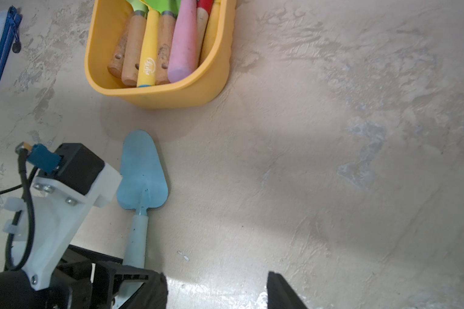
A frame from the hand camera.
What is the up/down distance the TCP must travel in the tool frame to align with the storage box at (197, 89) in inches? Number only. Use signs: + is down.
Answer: -2.5
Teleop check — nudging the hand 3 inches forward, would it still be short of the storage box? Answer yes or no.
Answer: Yes
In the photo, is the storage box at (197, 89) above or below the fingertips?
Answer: Above
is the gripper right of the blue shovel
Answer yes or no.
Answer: Yes
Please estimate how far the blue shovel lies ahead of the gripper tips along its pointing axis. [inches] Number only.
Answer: 6.1
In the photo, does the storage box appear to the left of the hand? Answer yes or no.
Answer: Yes
